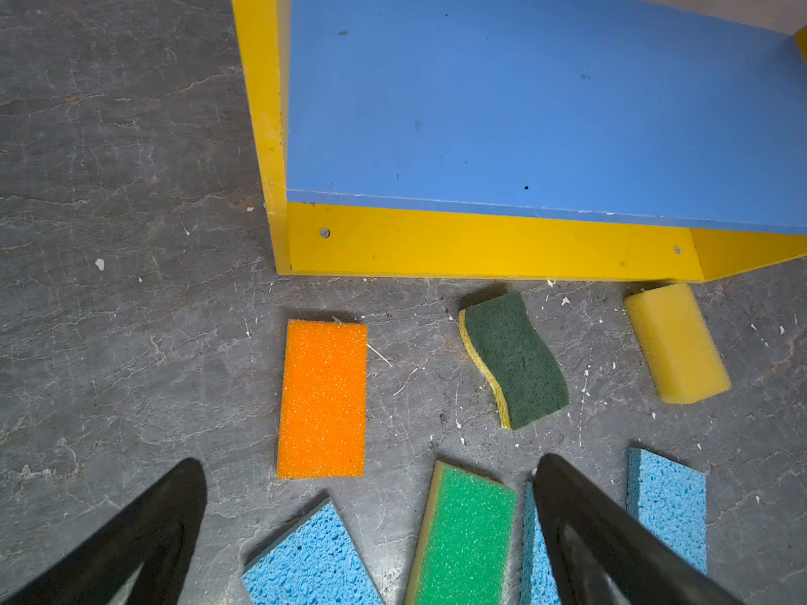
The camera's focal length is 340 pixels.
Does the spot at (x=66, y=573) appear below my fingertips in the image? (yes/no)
Yes.
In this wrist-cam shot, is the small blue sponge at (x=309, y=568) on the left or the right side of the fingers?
left
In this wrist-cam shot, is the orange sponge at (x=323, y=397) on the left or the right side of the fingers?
left
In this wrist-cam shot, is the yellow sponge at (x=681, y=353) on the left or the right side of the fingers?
right
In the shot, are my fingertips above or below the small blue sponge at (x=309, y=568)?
Above.
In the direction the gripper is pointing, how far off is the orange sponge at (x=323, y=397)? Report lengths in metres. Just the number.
0.148
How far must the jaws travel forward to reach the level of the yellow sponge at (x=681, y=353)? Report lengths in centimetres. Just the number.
22.4
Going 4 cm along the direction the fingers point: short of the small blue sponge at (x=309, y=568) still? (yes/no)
Yes.
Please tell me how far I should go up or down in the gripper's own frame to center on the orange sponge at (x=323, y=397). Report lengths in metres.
down 0.111
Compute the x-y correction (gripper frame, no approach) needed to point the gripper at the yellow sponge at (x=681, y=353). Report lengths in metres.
right 0.322 / down 0.128
